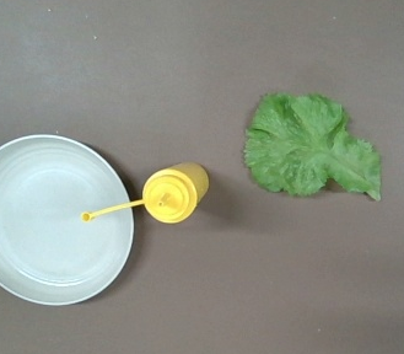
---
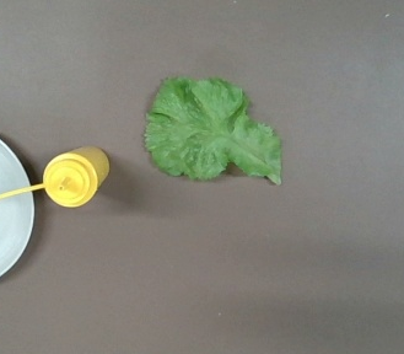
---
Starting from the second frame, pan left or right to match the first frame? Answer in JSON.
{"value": "left"}
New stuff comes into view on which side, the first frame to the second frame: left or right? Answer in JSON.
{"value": "right"}
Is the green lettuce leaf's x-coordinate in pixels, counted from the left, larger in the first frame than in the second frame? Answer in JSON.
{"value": "yes"}
